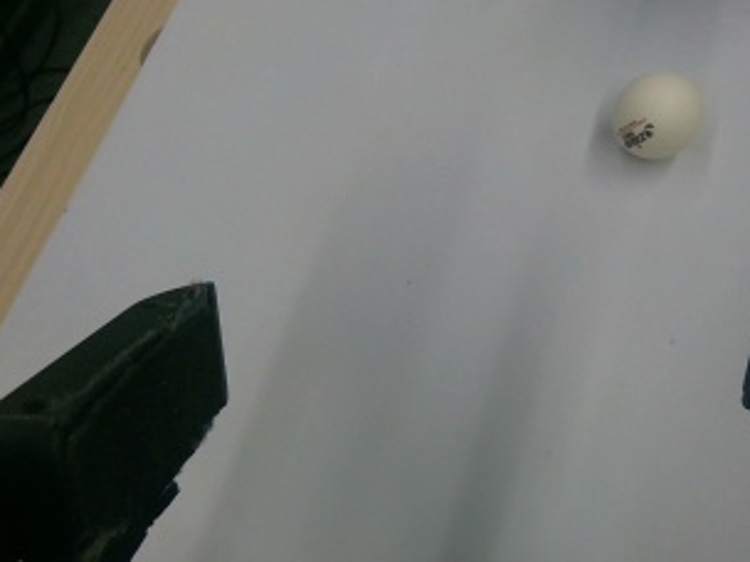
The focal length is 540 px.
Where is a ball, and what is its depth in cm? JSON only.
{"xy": [659, 114], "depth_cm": 23.7}
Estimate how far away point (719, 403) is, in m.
0.224
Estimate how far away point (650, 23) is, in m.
0.297
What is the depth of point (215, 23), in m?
0.389
